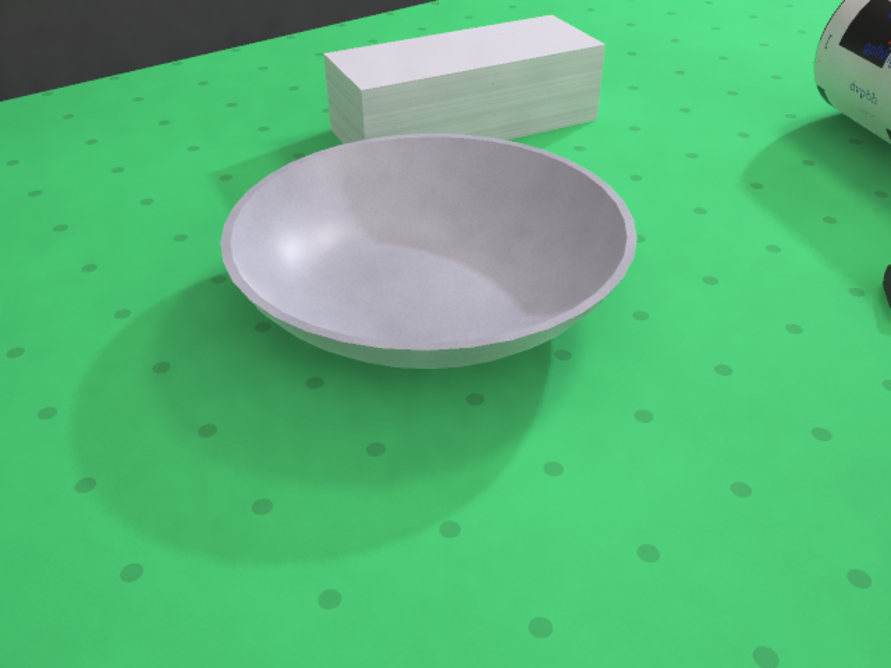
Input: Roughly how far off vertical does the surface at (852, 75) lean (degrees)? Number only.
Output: 4
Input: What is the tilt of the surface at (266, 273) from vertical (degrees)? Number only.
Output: 45
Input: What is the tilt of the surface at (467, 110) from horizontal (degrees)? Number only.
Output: 90
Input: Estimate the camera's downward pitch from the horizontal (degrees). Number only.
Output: 38
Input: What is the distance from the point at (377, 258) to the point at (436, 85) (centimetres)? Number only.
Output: 9.5
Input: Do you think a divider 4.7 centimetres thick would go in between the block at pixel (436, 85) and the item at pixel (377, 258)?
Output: no
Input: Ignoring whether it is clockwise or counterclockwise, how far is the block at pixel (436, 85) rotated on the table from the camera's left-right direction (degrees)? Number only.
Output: 26
